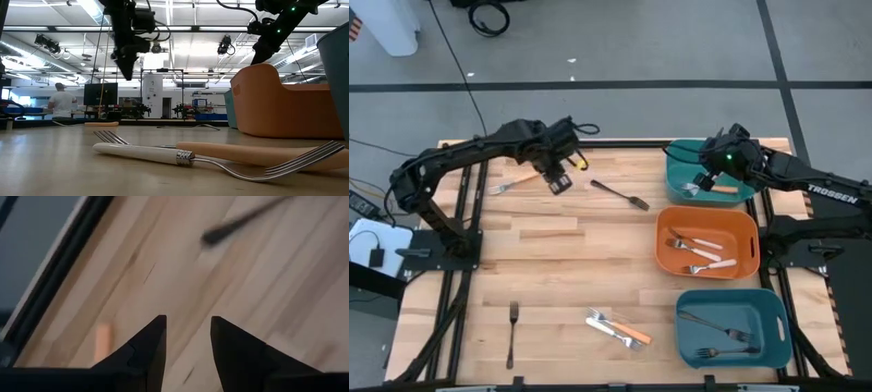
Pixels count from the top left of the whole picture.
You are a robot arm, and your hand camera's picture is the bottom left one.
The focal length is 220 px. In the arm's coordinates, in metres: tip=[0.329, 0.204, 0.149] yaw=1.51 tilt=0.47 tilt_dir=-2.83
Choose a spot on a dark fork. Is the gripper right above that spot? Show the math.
Dark fork: pixel (260, 207)
Spot straight below the gripper: (205, 317)
Offset right in the image ~ 0.065 m
Offset up in the image ~ 0.124 m
Image right, in the arm's axes = (cos(yaw), sin(yaw)) = (cos(1.51), sin(1.51)) = (0.061, 0.998)
Image up, in the arm's axes = (-sin(yaw), cos(yaw)) = (-0.998, 0.061)
Move = offset right * image right + offset up * image up = 0.065 * (0.061, 0.998) + 0.124 * (-0.998, 0.061) = (-0.120, 0.072) m
Target = tip + move = (0.329, 0.204) + (-0.120, 0.072) = (0.209, 0.276) m
Length of the move = sqrt((-0.120)**2 + 0.072**2) = 0.140 m
Lined up (within 0.02 m)? 0.140 >= 0.02, so no
